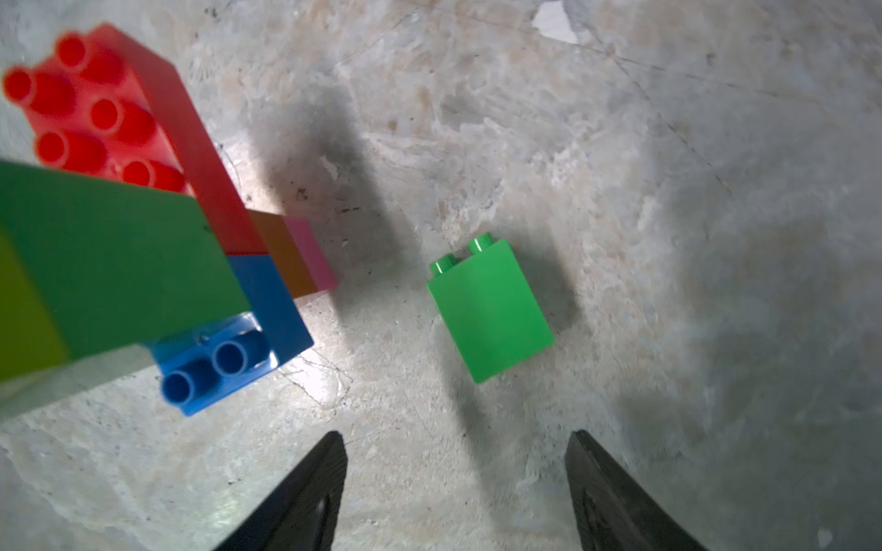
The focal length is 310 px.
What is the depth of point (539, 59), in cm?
13.5
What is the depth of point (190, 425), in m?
0.15
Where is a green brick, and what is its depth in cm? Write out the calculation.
Location: (491, 309)
Edges: (464, 258), (517, 363)
Apparent span = √((517 − 464)² + (363 − 258)²) = 118 px
Real span ≈ 4.0 cm
Distance from the camera = focal length × real span ÷ apparent span = 310 × 4.0 ÷ 118 = 10.5 cm
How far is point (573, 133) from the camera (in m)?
0.14
